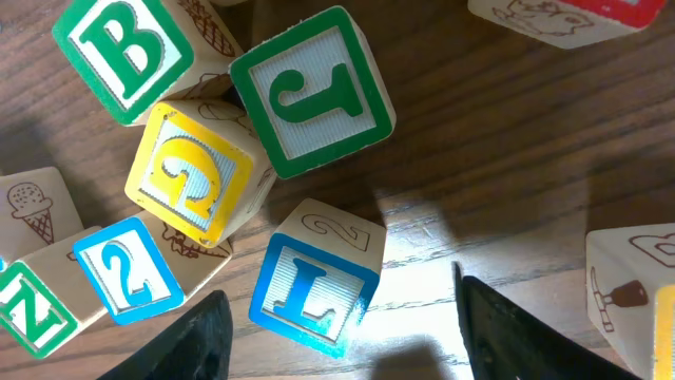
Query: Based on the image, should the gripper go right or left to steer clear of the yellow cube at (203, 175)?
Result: right
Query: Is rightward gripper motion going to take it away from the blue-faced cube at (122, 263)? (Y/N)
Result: Y
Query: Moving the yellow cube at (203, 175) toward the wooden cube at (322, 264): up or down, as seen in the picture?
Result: down
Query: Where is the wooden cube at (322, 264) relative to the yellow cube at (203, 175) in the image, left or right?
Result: right
